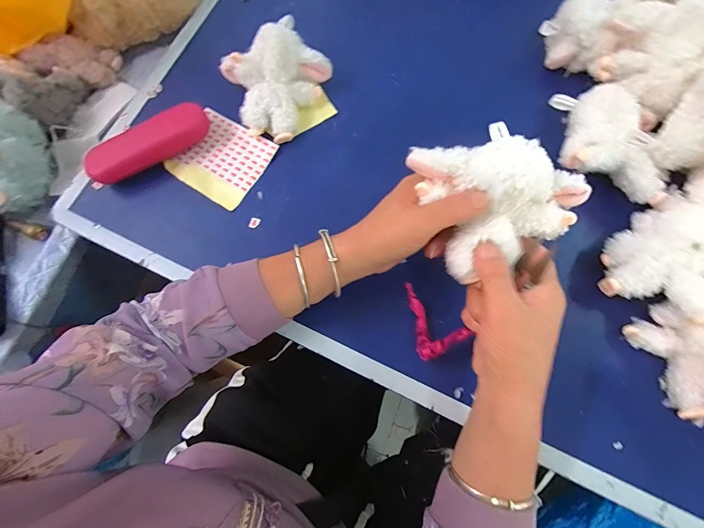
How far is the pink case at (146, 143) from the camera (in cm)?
42.4
